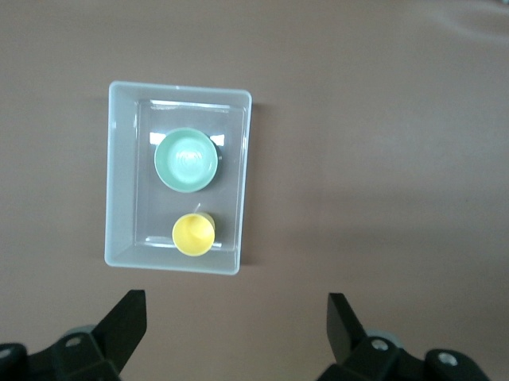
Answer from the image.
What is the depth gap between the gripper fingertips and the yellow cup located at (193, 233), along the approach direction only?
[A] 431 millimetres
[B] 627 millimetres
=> A
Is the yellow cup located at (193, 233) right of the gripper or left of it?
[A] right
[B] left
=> B
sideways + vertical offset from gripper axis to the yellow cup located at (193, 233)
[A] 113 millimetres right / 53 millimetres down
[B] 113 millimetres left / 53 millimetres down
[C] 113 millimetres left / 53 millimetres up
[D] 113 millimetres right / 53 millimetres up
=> B
